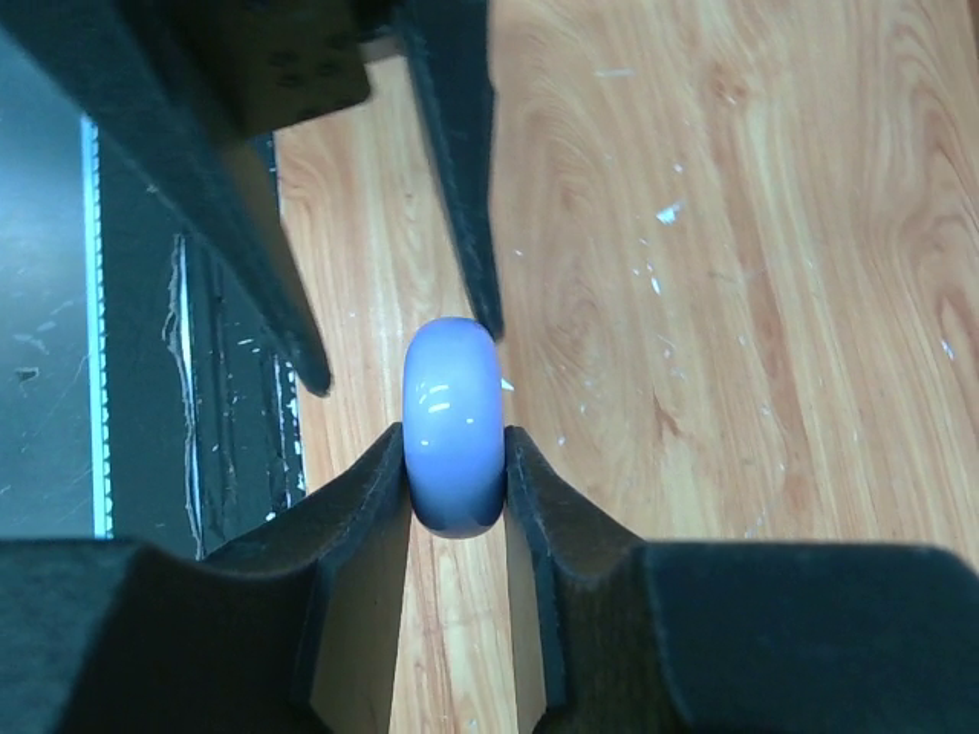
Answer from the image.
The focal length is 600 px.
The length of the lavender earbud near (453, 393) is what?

Looks like 0.045 meters.

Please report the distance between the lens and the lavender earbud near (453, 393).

Roughly 0.115 meters from the viewpoint.

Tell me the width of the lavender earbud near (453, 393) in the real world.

Something like 0.019 meters.

